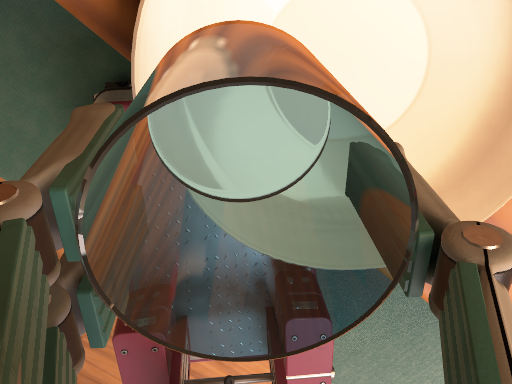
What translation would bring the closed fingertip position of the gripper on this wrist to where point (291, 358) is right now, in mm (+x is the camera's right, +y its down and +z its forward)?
(91, 412, 1079)

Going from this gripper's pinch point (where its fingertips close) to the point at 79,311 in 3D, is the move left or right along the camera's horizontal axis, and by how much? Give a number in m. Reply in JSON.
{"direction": "left", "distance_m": 0.040}

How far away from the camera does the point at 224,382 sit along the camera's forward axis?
123.2cm

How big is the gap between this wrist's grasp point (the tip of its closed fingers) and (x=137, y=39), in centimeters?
13.5

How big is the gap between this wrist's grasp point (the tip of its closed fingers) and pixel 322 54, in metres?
0.185

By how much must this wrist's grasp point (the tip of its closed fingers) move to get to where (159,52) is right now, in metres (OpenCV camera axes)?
(-0.048, -0.074, 0.121)

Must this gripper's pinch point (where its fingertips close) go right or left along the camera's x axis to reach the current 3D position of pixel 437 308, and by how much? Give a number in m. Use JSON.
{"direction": "right", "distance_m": 0.041}

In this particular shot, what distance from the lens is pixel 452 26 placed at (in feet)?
0.937

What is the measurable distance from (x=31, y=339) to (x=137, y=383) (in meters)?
1.256

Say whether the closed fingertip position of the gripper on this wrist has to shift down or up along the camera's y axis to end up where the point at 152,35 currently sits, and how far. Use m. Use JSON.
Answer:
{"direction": "up", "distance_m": 0.079}

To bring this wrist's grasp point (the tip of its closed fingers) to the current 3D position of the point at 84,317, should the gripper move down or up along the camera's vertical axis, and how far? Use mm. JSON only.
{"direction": "down", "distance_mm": 27}

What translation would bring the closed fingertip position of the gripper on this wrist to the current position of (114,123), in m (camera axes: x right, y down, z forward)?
(-0.034, -0.019, -0.006)

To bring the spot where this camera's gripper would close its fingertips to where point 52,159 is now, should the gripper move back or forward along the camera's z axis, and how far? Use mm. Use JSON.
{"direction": "back", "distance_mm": 30}

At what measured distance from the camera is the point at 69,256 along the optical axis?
4.00 inches

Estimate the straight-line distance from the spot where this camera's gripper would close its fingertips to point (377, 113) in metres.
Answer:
0.205

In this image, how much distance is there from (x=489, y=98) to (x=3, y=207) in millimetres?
293

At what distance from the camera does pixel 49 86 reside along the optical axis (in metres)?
1.212

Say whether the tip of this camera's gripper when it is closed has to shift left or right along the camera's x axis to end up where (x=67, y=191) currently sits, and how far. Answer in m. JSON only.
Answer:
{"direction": "left", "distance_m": 0.034}

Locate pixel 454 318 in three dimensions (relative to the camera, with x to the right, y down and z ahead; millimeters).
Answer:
(35, 22, 86)
